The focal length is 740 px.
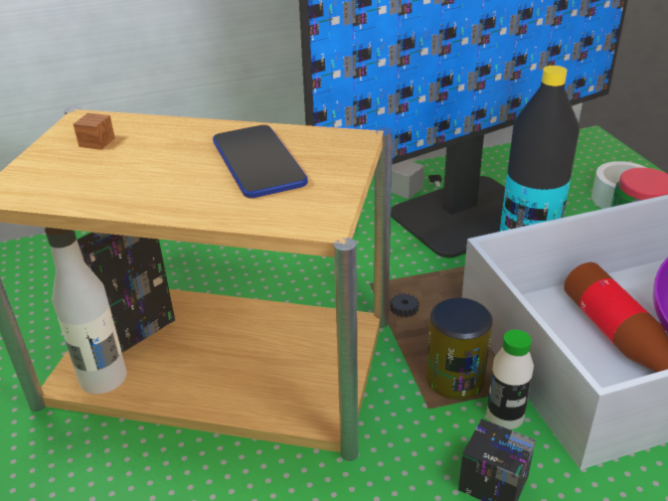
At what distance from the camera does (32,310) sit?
1082 mm

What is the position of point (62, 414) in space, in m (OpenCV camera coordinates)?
(-0.340, 0.204, 0.918)

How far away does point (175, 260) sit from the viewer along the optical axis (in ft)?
3.850

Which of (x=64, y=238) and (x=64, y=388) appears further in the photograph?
(x=64, y=388)

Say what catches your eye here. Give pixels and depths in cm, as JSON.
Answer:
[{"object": "block", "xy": [407, 178], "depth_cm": 128.1}, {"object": "gear", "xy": [404, 305], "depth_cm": 104.9}, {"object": "can", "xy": [458, 348], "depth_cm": 86.4}]

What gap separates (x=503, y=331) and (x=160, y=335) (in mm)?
458

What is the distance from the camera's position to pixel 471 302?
0.900 meters

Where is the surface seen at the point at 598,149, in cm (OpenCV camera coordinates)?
(51.4, -19.6, 143.2)

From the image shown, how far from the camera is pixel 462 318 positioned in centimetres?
87.7

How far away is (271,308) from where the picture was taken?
1.045 meters

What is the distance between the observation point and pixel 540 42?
1132 mm

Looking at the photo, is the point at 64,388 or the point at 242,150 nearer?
the point at 242,150

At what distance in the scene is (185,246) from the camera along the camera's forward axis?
120.6 cm

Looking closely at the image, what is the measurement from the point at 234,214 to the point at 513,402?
392mm

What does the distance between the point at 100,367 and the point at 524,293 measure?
0.596 metres

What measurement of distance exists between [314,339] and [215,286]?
209 millimetres

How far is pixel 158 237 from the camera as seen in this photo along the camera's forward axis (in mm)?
724
